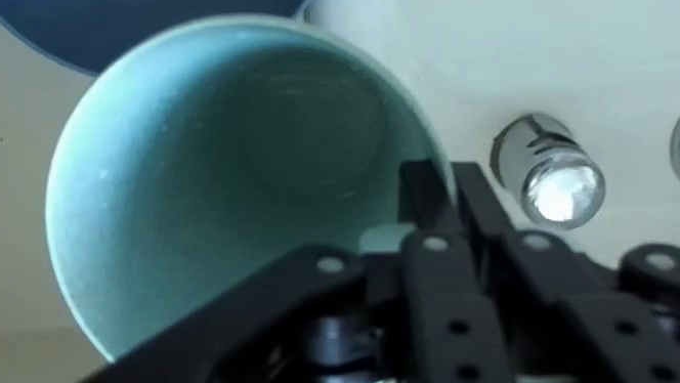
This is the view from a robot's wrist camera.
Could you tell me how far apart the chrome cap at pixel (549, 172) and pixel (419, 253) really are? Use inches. 9.7
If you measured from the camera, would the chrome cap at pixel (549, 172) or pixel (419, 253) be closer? pixel (419, 253)
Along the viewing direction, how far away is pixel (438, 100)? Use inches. 15.5
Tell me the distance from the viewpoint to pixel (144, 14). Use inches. 14.5
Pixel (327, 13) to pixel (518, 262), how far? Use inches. 10.6
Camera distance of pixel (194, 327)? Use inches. 4.2
